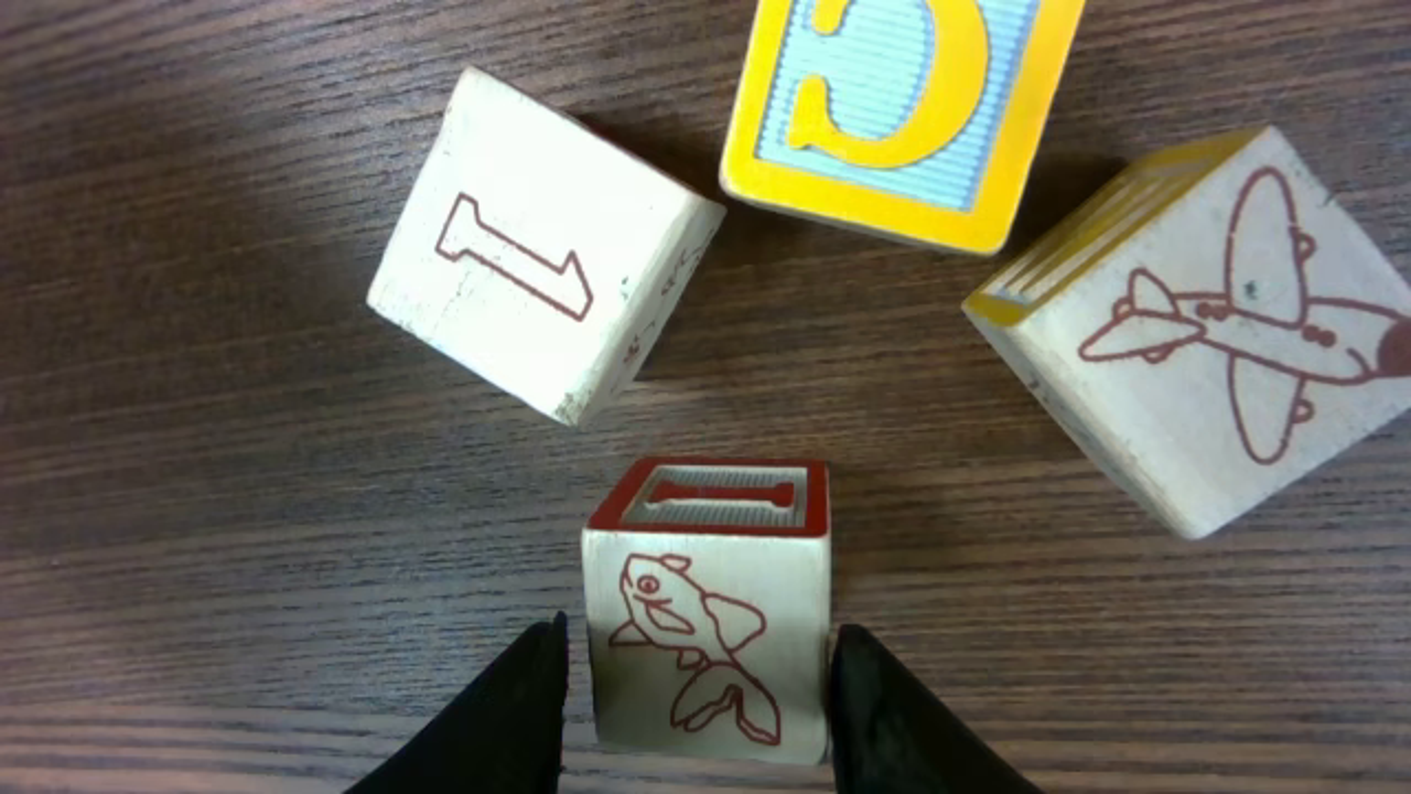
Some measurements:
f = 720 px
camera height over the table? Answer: 4.1 in.
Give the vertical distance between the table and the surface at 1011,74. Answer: 1.2 in.
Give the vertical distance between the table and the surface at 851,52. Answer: 1.2 in.
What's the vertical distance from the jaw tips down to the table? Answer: 0.9 in.
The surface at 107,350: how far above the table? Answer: 0.0 in.
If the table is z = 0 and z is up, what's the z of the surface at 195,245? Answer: 0.0 in.
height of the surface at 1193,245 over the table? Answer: 1.2 in.
